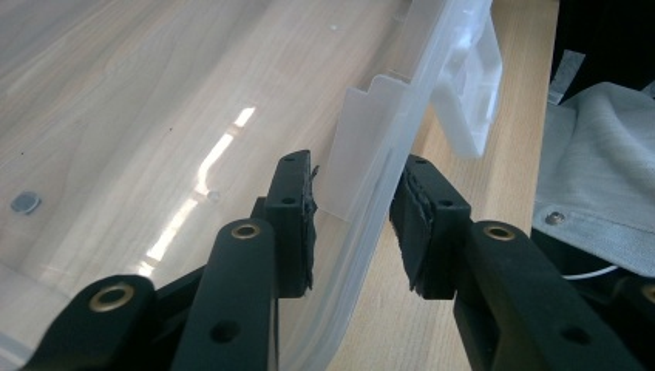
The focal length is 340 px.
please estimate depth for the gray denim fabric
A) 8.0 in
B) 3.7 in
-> A)
